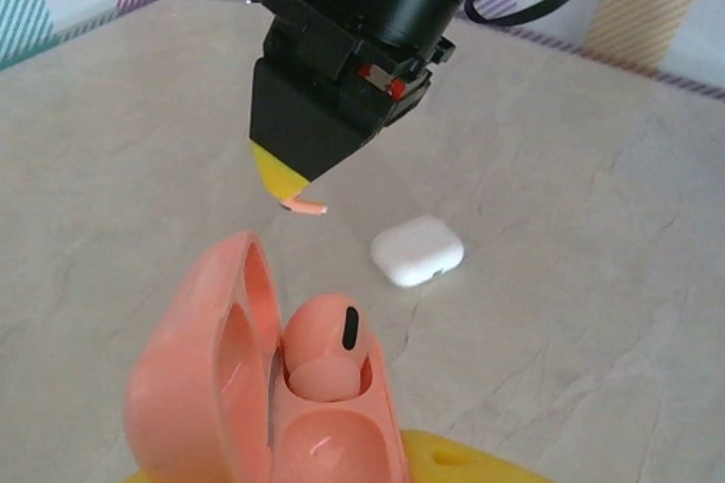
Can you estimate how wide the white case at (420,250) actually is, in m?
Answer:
It's about 0.057 metres across.
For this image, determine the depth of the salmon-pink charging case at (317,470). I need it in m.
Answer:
It's 0.076 metres away.
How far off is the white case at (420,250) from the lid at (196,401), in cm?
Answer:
About 32.4 centimetres.
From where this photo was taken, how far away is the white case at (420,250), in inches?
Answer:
Around 14.7 inches.
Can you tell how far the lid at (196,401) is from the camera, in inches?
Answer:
2.3 inches from the camera.
